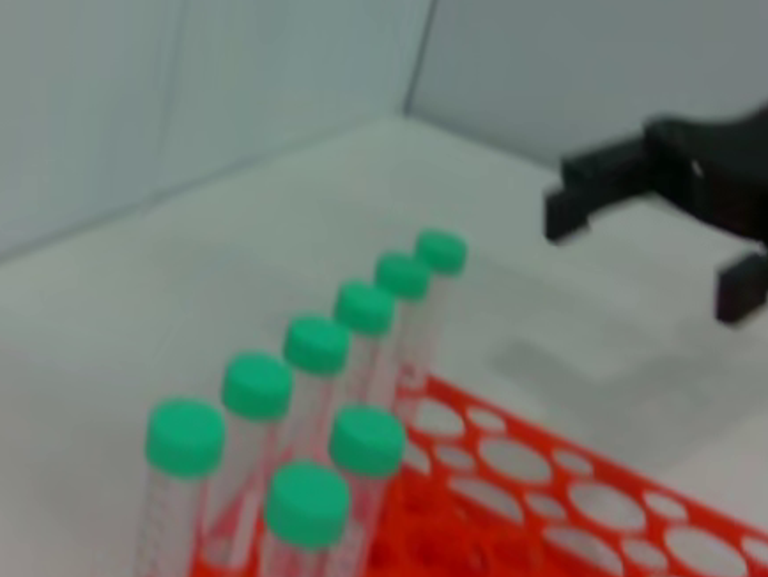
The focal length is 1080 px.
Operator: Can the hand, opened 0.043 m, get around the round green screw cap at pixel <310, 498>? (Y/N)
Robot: Y.
